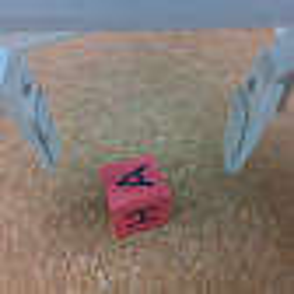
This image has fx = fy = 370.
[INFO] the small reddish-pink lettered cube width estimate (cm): 3.3
